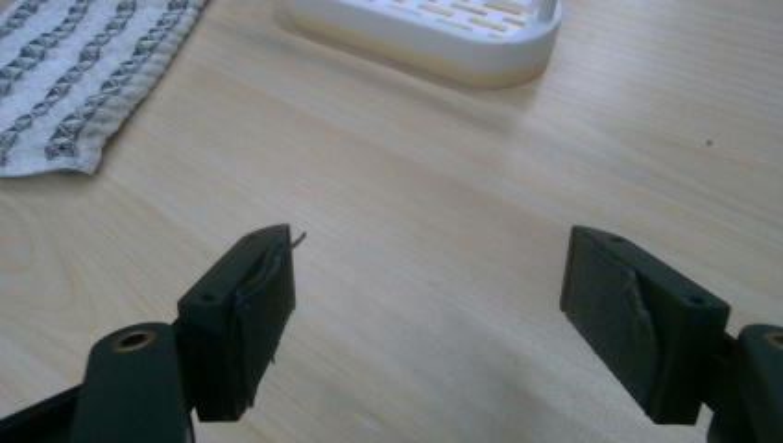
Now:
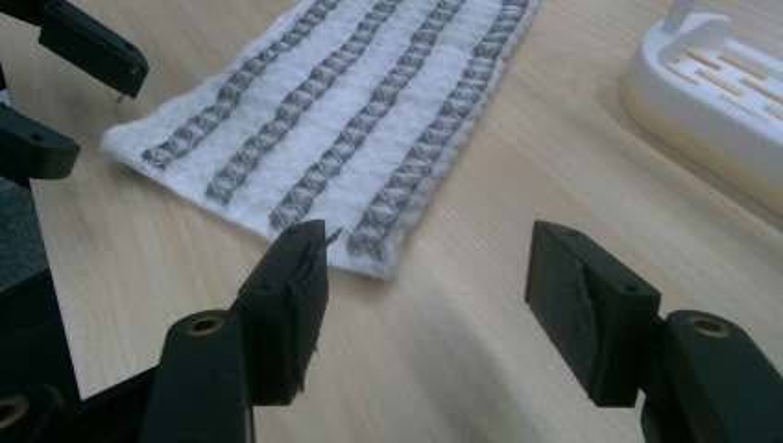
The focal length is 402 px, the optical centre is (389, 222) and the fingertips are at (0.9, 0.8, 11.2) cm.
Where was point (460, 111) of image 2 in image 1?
[149, 48]
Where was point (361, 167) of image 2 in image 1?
[63, 104]
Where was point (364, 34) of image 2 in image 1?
[75, 15]
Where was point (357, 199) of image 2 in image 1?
[54, 122]
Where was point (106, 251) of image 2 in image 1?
out of view
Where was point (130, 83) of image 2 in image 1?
out of view
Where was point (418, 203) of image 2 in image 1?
[112, 116]
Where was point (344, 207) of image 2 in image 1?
[43, 131]
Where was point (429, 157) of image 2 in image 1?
[120, 83]
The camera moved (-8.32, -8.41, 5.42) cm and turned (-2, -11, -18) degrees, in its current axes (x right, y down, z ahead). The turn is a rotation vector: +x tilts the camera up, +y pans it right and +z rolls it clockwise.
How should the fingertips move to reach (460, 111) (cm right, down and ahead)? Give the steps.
Same point in image 1: (149, 48)
Lens distortion: small
Corrected for the turn = (149, 48) rotated by (2, 11, 18) degrees = (301, -5)
Parallax in x = 301 − 460 = -159 px
Pixels from centre = 301 − 389 = -88 px
Depth = (focal length × move right − pixels from centre × move ahead) / parallax = (402 × (-8.32) − (-88) × 5.42) / (-159) = (-3344.64 − (-476.96)) / (-159) = -2867.68 / (-159) = 18.0 cm
Right of the camera = (x − centre x) × depth / focal length = (460 − 389) × 18.0 / 402 = 3.2 cm
Down from the camera = (y − centre y) × depth / focal length = (111 − 222) × 18.0 / 402 = -5.0 cm
From the fingertips = (right, down, depth) − fingertips = (3.2, -5.0, 18.0) − (0.9, 0.8, 11.2) = (2.3, -5.8, 6.8) cm
Between the fingers? no
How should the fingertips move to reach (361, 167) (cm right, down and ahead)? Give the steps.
Same point in image 1: (63, 104)
Lens distortion: small
Corrected for the turn = (63, 104) rotated by (2, 11, 18) degrees = (217, 28)
Parallax in x = 217 − 361 = -144 px
Pixels from centre = 217 − 389 = -172 px
Depth = (focal length × move right − pixels from centre × move ahead) / parallax = (402 × (-8.32) − (-172) × 5.42) / (-144) = (-3344.64 − (-932.24)) / (-144) = -2412.4 / (-144) = 16.8 cm
Right of the camera = (x − centre x) × depth / focal length = (361 − 389) × 16.8 / 402 = -1.2 cm
Down from the camera = (y − centre y) × depth / focal length = (167 − 222) × 16.8 / 402 = -2.3 cm
From the fingertips = (right, down, depth) − fingertips = (-1.2, -2.3, 16.8) − (0.9, 0.8, 11.2) = (-2.1, -3.1, 5.6) cm
Between the fingers? no
